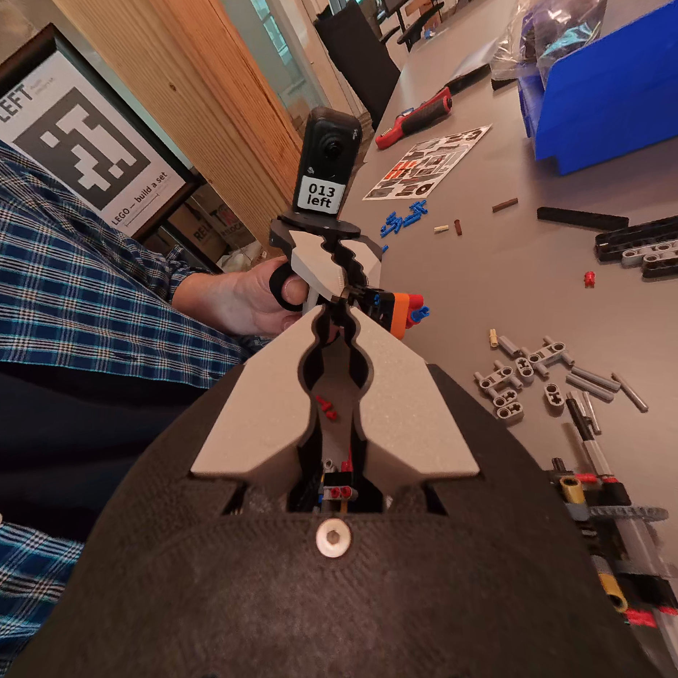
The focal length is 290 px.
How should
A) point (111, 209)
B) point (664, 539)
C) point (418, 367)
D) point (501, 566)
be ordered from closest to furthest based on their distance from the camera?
point (501, 566)
point (418, 367)
point (664, 539)
point (111, 209)

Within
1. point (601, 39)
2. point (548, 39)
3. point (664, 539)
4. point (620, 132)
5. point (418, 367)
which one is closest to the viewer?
point (418, 367)

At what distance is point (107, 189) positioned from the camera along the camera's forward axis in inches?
23.98

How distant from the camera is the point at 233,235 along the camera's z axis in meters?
2.956

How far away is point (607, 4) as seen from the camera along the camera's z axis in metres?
0.248

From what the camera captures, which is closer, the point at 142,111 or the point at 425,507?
the point at 425,507

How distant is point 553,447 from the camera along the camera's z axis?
168mm

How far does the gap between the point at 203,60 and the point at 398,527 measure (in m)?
0.705

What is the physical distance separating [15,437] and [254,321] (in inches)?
7.98

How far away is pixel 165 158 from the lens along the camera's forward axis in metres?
0.641

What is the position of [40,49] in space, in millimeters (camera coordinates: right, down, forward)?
(-512, -498, 492)

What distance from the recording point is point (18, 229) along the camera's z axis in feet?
0.826

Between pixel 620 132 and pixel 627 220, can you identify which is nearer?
pixel 627 220

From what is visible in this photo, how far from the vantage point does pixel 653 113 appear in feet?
0.776

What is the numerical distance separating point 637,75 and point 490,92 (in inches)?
15.04

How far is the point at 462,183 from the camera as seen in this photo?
0.380m

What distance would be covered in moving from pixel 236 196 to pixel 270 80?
4149 mm

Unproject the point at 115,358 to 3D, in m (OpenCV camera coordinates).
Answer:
(-0.209, 0.017, 0.272)

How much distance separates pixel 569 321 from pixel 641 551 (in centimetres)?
13.8

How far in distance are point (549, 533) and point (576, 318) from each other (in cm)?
20.1

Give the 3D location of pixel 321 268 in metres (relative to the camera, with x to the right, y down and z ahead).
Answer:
(-0.011, -0.043, 0.178)

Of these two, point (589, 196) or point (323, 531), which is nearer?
point (323, 531)

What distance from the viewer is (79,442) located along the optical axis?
244 millimetres
